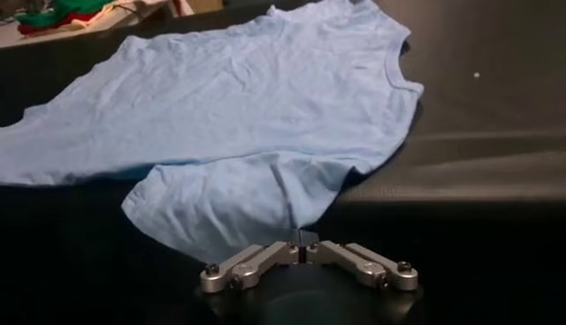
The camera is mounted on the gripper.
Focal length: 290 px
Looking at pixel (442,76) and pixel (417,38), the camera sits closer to pixel (442,76).
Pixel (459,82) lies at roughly three hundred twenty-seven millimetres from the camera.
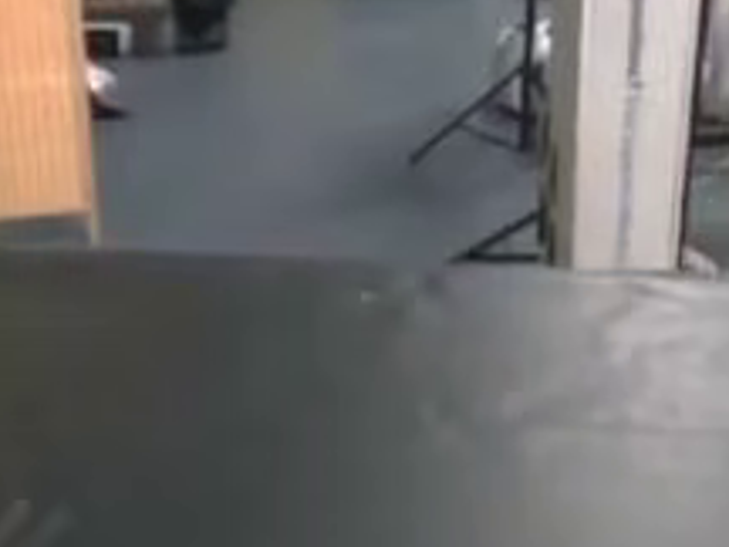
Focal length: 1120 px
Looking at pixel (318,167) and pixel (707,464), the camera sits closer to pixel (707,464).
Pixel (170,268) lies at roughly five hundred eighty-seven millimetres from the camera.
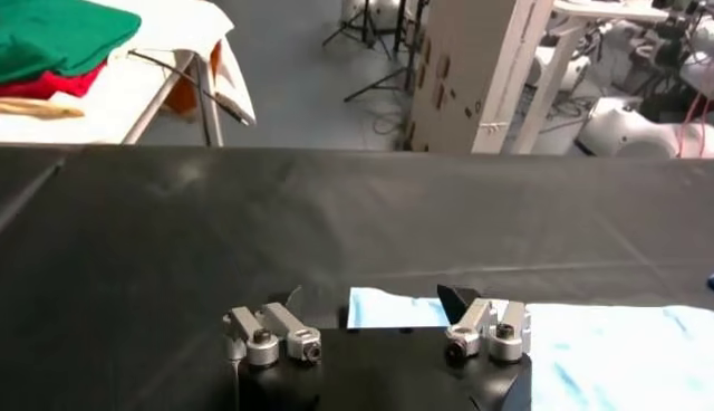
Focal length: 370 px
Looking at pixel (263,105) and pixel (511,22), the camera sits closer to pixel (511,22).
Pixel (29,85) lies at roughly three hundred eighty-six millimetres from the camera.
